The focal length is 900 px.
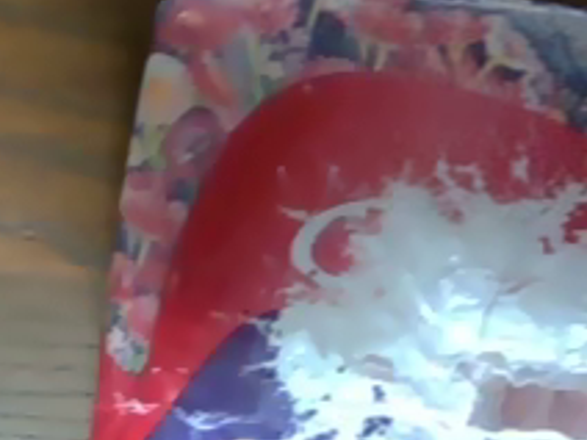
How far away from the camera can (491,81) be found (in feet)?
0.515

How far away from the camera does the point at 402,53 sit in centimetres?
15.6

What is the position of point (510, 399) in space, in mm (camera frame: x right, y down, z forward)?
(34, 29, 151)

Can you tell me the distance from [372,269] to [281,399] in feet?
0.085

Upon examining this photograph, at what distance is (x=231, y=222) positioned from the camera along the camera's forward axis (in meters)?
0.150

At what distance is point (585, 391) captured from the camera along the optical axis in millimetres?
151

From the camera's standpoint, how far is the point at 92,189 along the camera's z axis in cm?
20.0

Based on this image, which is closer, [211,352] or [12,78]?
[211,352]

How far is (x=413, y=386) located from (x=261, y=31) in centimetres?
6.4

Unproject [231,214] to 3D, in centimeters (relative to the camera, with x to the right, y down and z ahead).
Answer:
(-1.1, -0.1, 15.0)

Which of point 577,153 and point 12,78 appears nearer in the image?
point 577,153

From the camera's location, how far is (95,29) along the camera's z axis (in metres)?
0.201

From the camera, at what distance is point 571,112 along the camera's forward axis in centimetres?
15.7

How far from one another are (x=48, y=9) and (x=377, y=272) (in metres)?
0.102

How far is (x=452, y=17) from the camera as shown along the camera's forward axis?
159 mm

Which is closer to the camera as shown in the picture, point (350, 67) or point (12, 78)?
point (350, 67)

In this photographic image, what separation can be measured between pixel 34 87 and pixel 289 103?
0.075m

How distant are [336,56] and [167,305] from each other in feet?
0.167

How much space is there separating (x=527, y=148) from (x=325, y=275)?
0.040m

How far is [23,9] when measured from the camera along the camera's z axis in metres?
0.198

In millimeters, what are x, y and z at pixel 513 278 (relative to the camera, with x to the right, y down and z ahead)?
(35, 9, 153)
